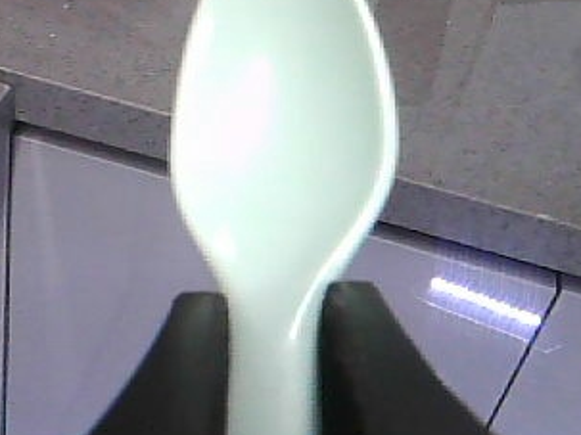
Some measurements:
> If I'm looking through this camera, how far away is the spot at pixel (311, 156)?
0.161 m
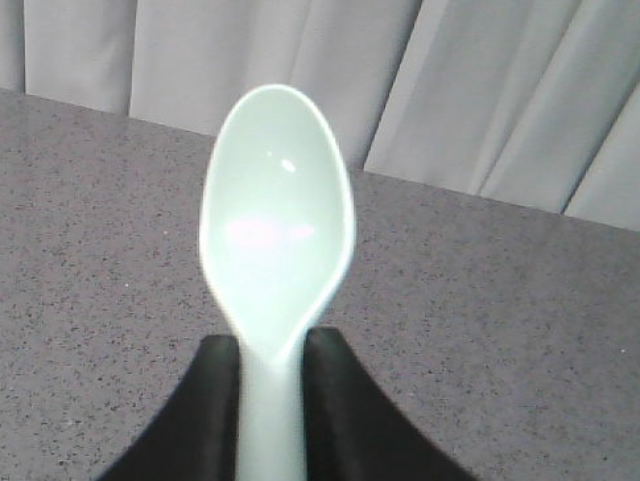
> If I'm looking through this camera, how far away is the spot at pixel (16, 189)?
0.574 m
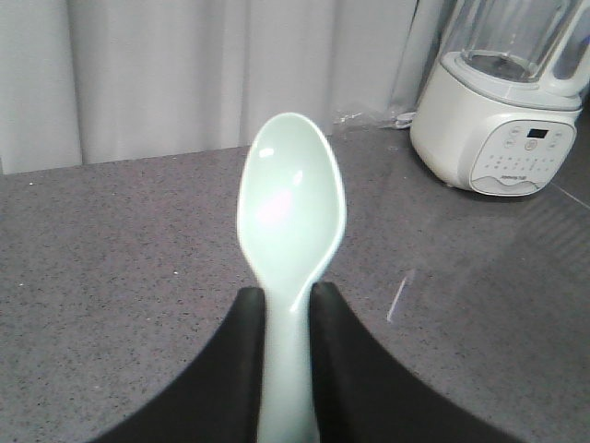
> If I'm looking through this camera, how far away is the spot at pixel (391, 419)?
0.064 m
